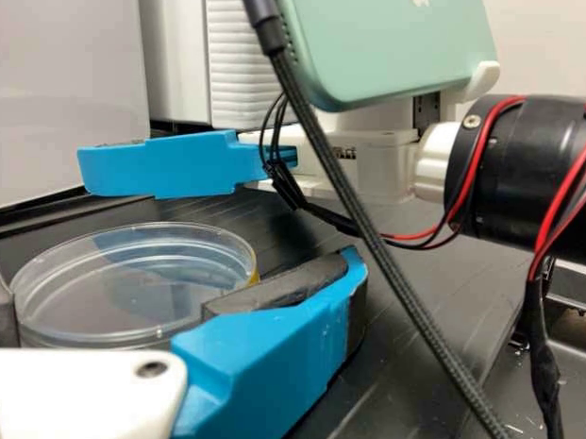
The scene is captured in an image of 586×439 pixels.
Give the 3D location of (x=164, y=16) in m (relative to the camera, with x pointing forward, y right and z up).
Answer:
(0.360, -0.109, 0.172)

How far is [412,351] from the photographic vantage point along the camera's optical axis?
0.162 metres

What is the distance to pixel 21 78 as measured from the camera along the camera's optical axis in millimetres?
291

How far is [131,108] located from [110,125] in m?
0.024

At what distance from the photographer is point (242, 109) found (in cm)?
35.1

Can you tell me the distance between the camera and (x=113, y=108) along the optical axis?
34.8cm

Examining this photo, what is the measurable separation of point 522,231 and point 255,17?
4.26 inches

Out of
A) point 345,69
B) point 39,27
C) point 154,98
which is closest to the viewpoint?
point 345,69

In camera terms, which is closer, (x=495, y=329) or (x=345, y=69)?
(x=345, y=69)

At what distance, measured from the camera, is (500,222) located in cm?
14.6

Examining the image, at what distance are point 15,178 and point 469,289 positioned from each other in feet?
1.003

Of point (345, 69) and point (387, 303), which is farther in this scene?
point (387, 303)

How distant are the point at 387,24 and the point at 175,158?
5.04 inches

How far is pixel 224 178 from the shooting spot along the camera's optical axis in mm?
223

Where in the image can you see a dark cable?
[363, 218]

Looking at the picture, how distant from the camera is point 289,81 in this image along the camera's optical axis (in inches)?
4.43

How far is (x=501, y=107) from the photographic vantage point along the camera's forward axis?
0.478 ft

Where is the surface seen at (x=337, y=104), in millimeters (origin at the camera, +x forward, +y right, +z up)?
(124, 13, 34)
